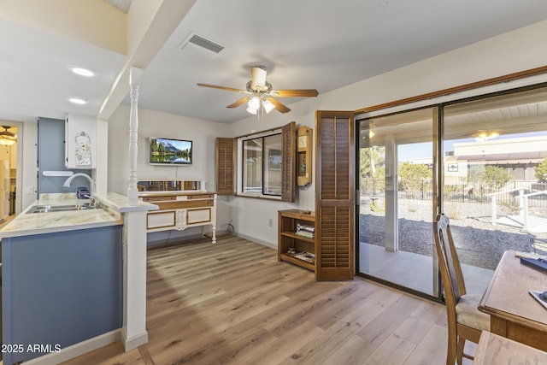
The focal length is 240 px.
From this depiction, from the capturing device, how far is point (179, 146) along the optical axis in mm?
4594

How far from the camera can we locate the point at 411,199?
268cm

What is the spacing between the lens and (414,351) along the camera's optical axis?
173cm

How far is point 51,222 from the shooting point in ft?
5.60

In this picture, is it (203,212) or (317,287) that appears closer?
(317,287)

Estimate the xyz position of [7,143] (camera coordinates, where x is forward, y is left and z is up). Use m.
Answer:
(4.77, 5.35, 0.79)

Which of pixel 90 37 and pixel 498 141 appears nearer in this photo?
pixel 90 37

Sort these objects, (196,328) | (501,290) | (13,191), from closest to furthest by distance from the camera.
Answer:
(501,290) < (196,328) < (13,191)

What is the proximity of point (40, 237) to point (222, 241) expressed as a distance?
10.6 ft

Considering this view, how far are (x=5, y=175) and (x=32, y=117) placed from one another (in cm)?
219

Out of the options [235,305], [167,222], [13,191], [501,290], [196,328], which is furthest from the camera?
[13,191]

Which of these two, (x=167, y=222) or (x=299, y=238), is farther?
(x=167, y=222)

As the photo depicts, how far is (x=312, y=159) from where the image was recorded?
3578 mm

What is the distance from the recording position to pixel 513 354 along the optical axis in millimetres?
689

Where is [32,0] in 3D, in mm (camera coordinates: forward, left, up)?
(1482, 1503, 1137)

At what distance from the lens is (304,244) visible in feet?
12.0

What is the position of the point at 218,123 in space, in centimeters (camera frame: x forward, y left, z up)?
(521, 121, 129)

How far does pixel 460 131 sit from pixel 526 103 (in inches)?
18.5

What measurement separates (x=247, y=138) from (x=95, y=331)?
12.6 ft

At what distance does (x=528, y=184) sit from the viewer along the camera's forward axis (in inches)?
79.0

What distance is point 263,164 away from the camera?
4750mm

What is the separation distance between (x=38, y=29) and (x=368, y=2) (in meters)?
2.17

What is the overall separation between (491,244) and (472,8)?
1.98 m
